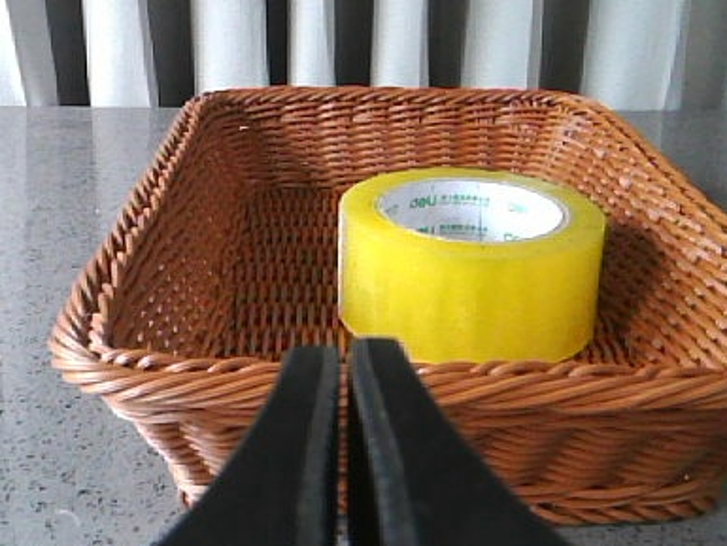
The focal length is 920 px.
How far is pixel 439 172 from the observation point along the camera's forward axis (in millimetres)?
432

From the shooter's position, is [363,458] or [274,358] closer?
[363,458]

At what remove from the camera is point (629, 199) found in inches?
17.48

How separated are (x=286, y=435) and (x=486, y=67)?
28.41 inches

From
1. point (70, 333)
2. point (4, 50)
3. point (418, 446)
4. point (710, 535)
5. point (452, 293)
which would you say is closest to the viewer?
point (418, 446)

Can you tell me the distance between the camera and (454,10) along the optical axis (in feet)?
2.534

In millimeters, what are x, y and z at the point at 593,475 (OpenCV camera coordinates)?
(71, 61, 294)

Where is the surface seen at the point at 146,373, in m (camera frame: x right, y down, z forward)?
(-0.058, 0.026, 0.253)

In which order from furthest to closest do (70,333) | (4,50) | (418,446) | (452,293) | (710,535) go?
(4,50) > (452,293) > (710,535) > (70,333) > (418,446)

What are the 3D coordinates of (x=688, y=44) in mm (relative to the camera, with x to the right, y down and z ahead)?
(271, -190, 760)

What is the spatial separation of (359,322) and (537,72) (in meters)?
0.459

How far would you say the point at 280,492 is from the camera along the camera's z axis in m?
0.080

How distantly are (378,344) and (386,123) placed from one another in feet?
1.482

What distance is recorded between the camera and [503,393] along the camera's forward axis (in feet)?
0.850

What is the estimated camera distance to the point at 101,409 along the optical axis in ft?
1.181

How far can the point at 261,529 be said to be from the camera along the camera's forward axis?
0.244ft

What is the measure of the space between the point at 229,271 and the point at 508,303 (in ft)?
0.506

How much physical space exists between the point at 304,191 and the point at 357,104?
61 mm

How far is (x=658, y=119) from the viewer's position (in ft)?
2.467

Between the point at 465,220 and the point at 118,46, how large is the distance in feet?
1.481

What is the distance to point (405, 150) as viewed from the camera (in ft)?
1.828

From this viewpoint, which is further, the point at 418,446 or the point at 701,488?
the point at 701,488
